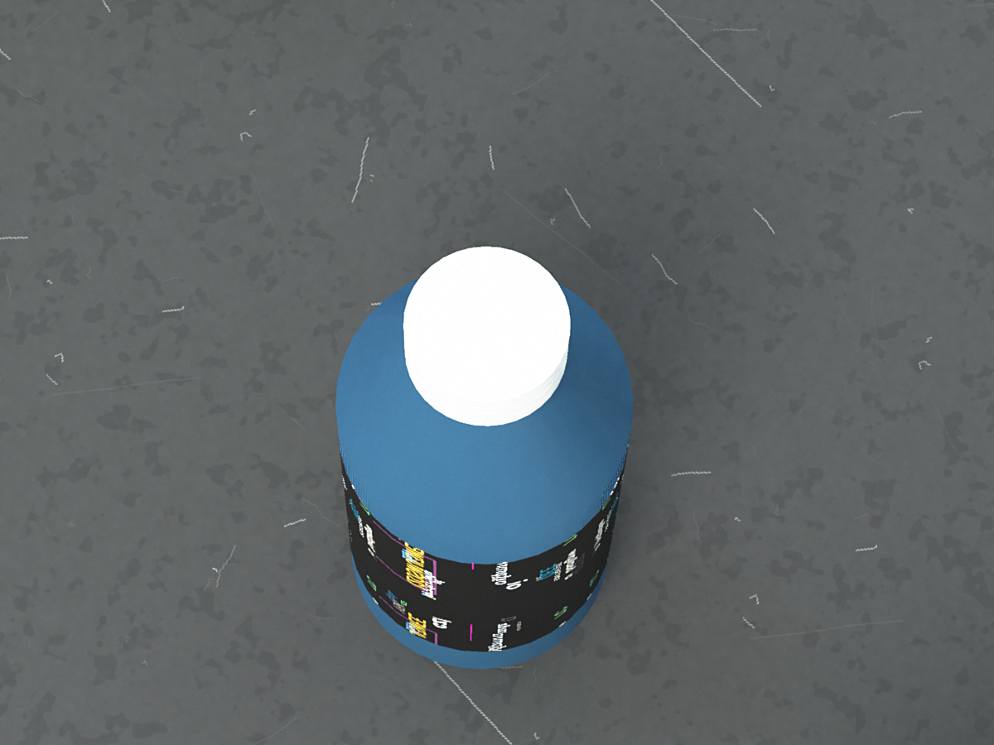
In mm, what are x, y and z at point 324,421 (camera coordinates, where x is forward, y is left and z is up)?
(660, 39, -11)

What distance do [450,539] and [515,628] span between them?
6.6 centimetres

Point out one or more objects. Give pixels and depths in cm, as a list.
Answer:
- bottle [482,458]: 53.8 cm

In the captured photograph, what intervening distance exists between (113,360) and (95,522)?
1.54 inches

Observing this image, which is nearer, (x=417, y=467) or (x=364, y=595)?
(x=417, y=467)

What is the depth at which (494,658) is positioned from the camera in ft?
2.08

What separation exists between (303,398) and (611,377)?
0.12 m

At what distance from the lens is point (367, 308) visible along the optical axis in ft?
2.20

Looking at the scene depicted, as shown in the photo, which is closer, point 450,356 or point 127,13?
point 450,356

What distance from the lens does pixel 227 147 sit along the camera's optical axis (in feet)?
2.24

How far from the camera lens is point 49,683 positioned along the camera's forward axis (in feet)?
2.09

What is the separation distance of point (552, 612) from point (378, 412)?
8.5 cm

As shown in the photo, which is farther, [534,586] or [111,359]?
[111,359]

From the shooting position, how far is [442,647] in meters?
0.63

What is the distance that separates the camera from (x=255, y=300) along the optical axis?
26.36 inches

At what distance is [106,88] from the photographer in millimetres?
688

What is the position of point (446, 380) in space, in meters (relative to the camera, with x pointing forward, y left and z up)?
(0.519, 0.009, -0.001)

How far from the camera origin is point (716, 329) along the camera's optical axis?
66.9 centimetres
